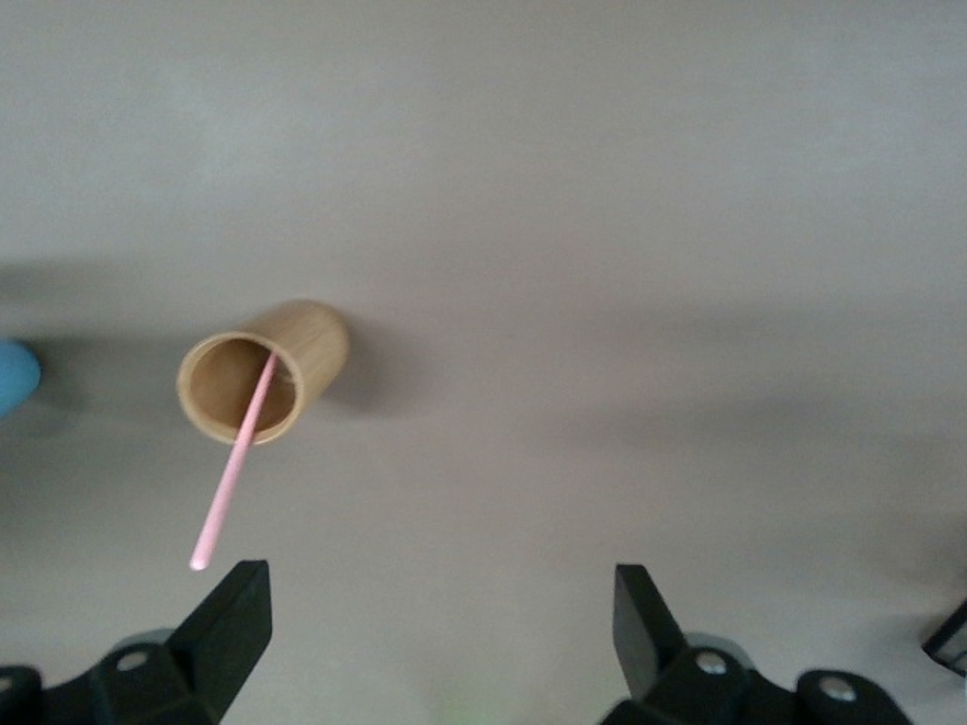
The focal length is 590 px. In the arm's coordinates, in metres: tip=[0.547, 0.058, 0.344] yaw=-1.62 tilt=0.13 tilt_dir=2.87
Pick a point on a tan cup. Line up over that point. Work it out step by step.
Tan cup: at (304, 331)
Going straight down, the gripper lands at: (482, 336)
Gap right in the image ~ -0.128 m
Gap up in the image ~ 0.019 m
Image right, in the arm's axes = (cos(yaw), sin(yaw)) = (cos(-1.62), sin(-1.62)) = (-0.049, -0.999)
Image up, in the arm's axes = (-sin(yaw), cos(yaw)) = (0.999, -0.049)
Move = gap right * image right + gap up * image up = -0.128 * (-0.049, -0.999) + 0.019 * (0.999, -0.049) = (0.025, 0.127) m
Target = tip + move = (0.547, 0.058) + (0.025, 0.127) = (0.572, 0.185) m
Distance to move = sqrt(0.025**2 + 0.127**2) = 0.129 m
Lined up before moving (within 0.02 m)? 0.129 >= 0.02, so no
